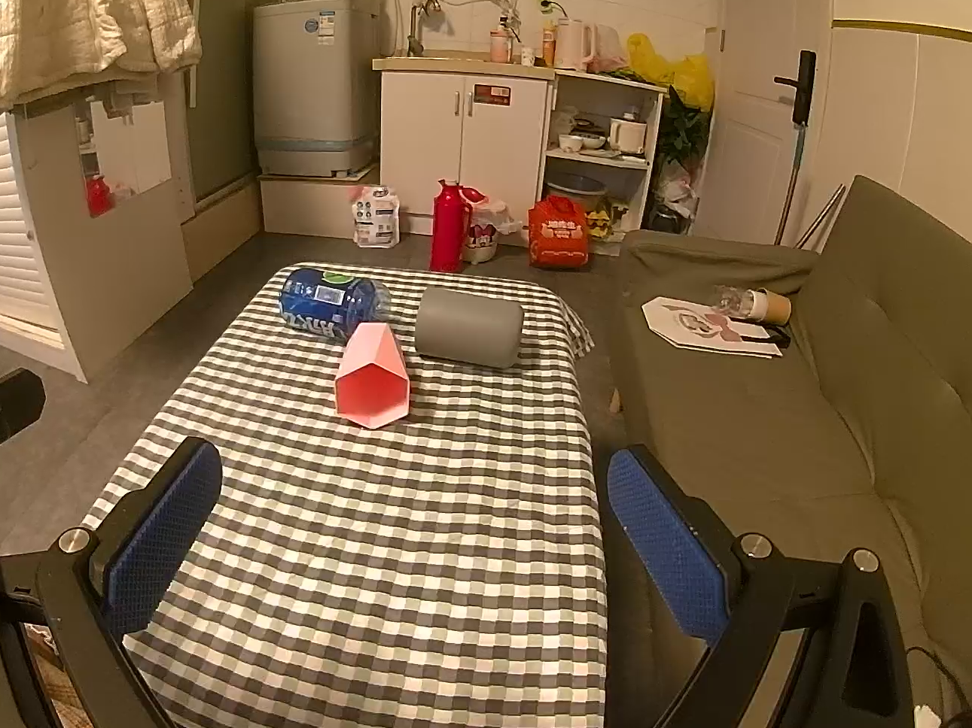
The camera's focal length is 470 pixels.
What is the distance between the camera and the red flask at (453,212)?
A. 1.00 m
B. 1.65 m
B
Is the washing machine at (315,50) farther from the camera than the grey cylinder at (465,328), or is it the other way around?
A. the grey cylinder
B. the washing machine
B
Planning a pinch grasp on the grey cylinder at (465,328): how wide is it?
A. 0.17 m
B. 0.04 m
C. 0.07 m
D. 0.11 m
C
Now find how far the washing machine at (315,50) is from the grey cylinder at (465,328).
A. 1.68 m
B. 3.27 m
A
